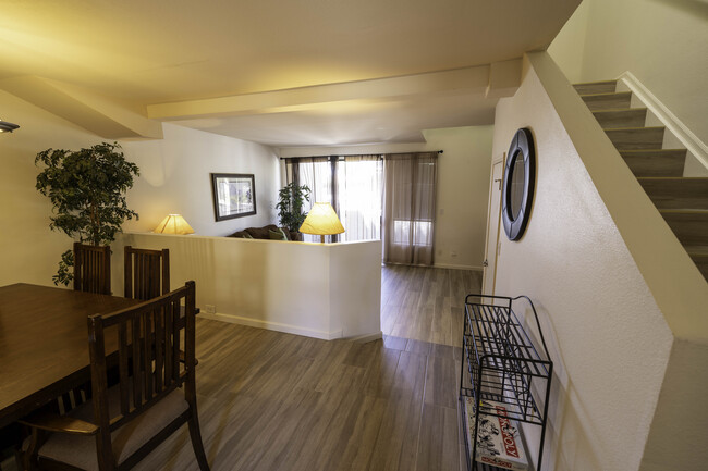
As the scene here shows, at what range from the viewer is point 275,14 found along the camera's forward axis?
1444 mm

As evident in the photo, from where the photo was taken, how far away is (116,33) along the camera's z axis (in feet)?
5.28

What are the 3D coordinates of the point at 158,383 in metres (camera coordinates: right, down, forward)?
(-0.87, 0.66, 1.27)

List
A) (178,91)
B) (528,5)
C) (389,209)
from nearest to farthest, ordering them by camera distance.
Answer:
(528,5) < (178,91) < (389,209)

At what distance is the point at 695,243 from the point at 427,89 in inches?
70.6

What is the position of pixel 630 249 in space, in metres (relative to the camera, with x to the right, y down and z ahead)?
(0.73, 0.04, 0.75)

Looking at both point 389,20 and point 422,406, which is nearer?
point 389,20

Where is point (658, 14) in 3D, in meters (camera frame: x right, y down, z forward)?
(2.26, -1.64, 2.11)

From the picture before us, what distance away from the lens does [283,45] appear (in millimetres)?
1765

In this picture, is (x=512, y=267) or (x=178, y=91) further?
(x=178, y=91)

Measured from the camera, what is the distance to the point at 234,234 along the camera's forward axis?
4.77 m

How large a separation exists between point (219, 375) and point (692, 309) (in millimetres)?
2648

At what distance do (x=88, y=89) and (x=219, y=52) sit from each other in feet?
5.42

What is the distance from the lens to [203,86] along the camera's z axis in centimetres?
252

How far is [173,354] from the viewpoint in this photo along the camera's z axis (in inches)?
52.2

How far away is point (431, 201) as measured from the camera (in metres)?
5.54

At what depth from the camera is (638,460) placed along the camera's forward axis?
0.68 meters

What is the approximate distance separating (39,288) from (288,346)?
187 cm

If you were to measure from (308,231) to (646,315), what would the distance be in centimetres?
223

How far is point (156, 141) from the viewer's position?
3727 millimetres

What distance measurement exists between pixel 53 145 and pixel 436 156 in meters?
5.21

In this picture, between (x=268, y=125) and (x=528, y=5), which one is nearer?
(x=528, y=5)

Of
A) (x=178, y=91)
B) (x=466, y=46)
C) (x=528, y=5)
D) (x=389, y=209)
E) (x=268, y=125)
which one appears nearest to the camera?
(x=528, y=5)
